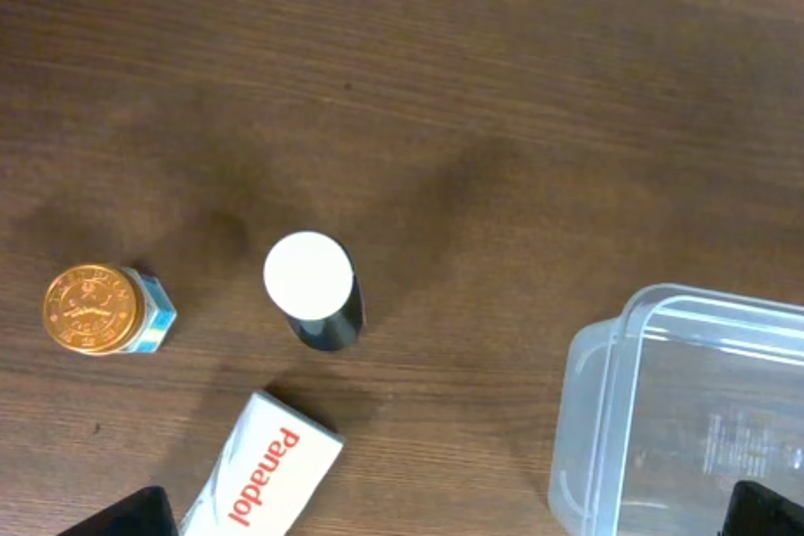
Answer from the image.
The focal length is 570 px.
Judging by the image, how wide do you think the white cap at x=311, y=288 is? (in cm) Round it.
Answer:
~3 centimetres
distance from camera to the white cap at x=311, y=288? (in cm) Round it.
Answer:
~20 centimetres
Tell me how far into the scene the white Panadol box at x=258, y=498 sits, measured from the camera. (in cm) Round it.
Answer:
~26 centimetres
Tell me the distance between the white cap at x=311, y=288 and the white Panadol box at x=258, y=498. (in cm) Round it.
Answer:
~12 centimetres
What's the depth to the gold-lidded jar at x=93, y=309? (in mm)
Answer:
~242 millimetres
